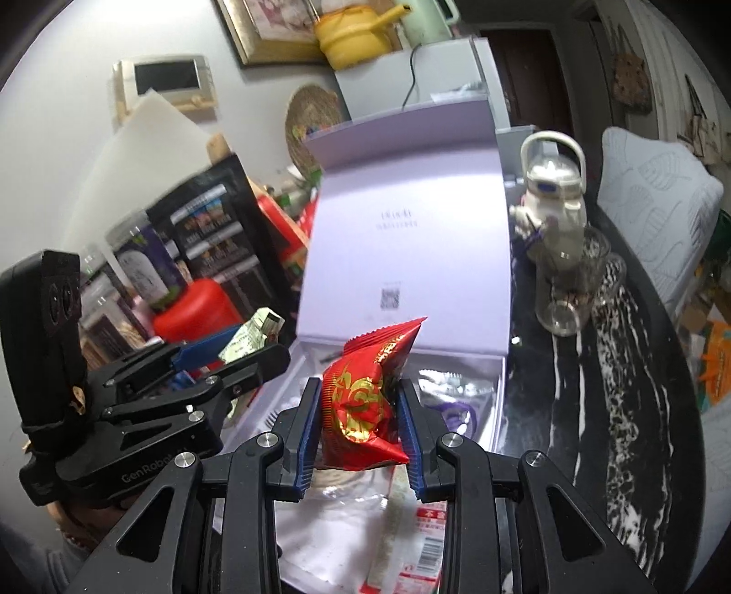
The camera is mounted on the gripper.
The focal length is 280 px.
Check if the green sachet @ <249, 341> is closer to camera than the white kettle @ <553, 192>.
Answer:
yes
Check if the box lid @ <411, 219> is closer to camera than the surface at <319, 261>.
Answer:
yes
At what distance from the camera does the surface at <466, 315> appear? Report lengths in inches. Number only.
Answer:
9.0
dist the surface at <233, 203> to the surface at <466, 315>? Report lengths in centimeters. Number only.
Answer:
29.3
